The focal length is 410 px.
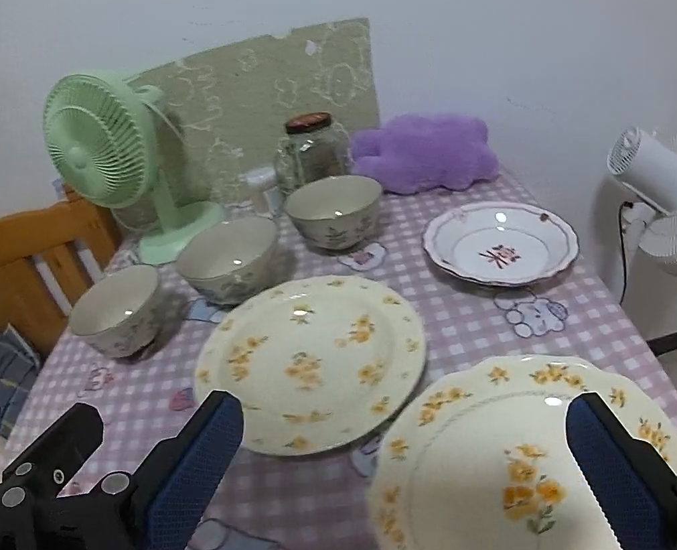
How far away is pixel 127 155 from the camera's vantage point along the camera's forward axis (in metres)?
0.47

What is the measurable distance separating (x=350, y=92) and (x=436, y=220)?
0.973 ft

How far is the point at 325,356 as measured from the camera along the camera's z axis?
37.5 cm

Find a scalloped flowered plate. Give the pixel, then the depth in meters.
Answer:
(532,492), 0.225 meters

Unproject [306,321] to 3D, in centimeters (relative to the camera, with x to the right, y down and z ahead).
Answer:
(-3.2, 4.6, 41.1)

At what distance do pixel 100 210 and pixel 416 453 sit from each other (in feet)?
2.43

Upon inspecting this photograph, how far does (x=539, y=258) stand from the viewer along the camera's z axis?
42.4 cm

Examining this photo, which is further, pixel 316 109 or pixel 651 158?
pixel 316 109

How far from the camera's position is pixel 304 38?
1.909ft

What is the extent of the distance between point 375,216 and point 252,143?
1.045 feet

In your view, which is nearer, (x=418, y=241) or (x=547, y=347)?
(x=547, y=347)

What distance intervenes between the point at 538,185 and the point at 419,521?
2.230 ft

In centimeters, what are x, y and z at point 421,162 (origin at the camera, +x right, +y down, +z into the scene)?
(12.1, -16.9, 59.3)

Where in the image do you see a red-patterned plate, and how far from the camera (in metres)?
(499, 246), 0.461 metres

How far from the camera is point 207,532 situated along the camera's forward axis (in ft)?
0.84

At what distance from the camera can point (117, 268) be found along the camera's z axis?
2.063 ft

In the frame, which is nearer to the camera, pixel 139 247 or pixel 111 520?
pixel 111 520

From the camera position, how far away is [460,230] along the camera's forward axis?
1.594 ft

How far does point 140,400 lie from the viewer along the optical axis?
14.92 inches
